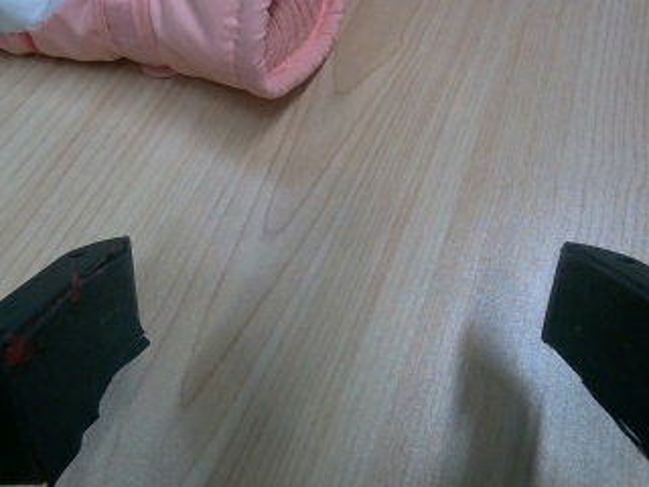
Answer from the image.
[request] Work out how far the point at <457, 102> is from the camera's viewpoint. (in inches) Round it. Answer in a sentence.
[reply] Seen from the camera, the point at <457, 102> lies at a depth of 6 inches.
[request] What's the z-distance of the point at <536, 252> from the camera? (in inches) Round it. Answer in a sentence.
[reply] The point at <536, 252> lies at roughly 5 inches from the camera.
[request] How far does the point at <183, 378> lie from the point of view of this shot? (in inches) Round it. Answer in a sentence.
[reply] The point at <183, 378> is at a depth of 4 inches.
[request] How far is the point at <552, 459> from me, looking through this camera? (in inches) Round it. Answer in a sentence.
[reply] The distance between the lens and the point at <552, 459> is 4 inches.
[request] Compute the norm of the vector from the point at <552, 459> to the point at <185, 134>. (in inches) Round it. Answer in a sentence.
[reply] The actual distance between the point at <552, 459> and the point at <185, 134> is close to 5 inches.
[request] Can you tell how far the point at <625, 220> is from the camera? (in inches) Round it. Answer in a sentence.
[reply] From the look of it, the point at <625, 220> is 5 inches from the camera.
